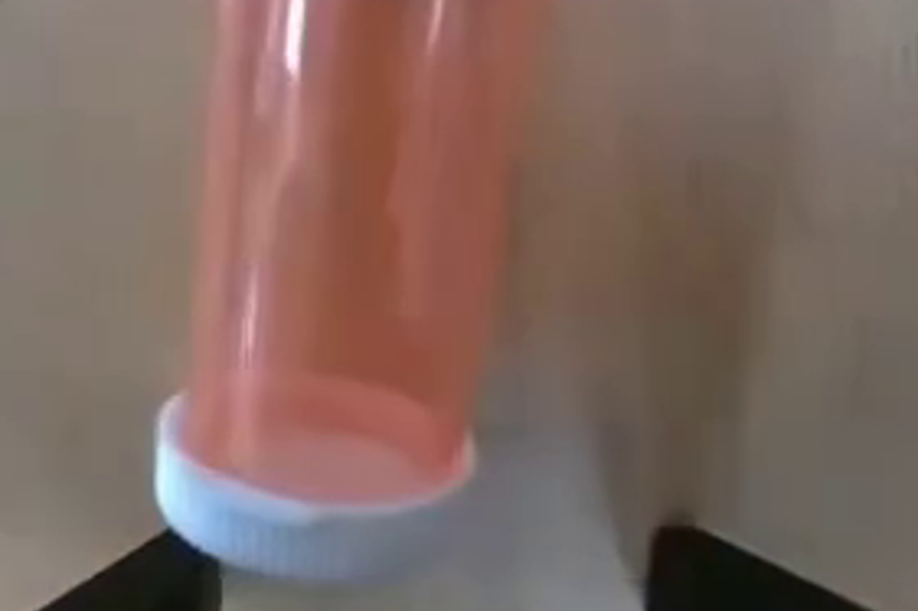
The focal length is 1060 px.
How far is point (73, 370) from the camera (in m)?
0.10
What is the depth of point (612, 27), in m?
0.09
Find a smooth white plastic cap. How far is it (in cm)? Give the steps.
Location: (292, 540)
Endpoints: (155, 475), (442, 523)
Size in the image = sqrt((442 - 155)**2 + (523 - 475)**2) = 291 px
True size ~ 2.6 cm
Distance = focal length * true size / size in the image = 1060 * 2.6 / 291 = 9.5 cm
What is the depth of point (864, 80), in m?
0.09
